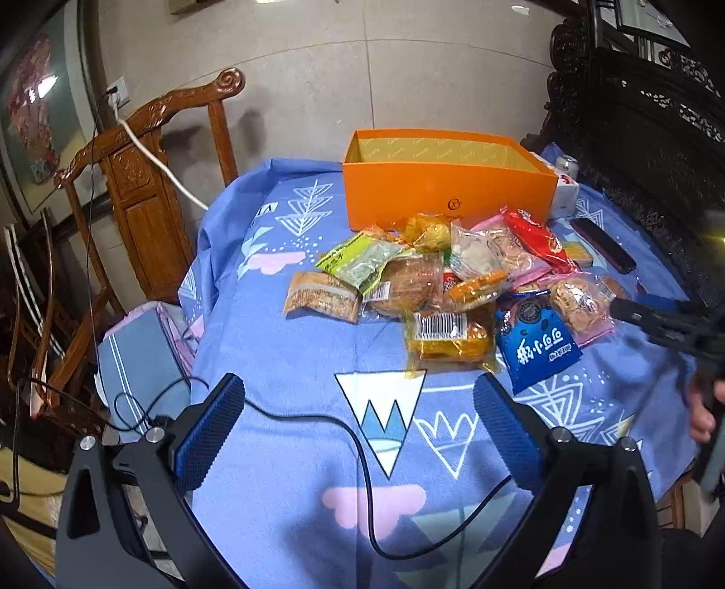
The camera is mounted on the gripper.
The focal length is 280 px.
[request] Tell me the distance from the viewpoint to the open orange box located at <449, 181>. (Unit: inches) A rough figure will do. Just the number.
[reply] 14
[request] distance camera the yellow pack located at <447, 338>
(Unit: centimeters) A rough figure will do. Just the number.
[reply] 23
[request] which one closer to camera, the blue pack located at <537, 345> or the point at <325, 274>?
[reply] blue pack located at <537, 345>
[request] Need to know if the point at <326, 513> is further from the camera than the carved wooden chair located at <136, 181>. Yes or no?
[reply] no
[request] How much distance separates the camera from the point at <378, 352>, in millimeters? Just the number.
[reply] 284
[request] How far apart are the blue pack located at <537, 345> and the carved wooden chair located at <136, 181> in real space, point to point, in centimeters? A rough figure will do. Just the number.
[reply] 81
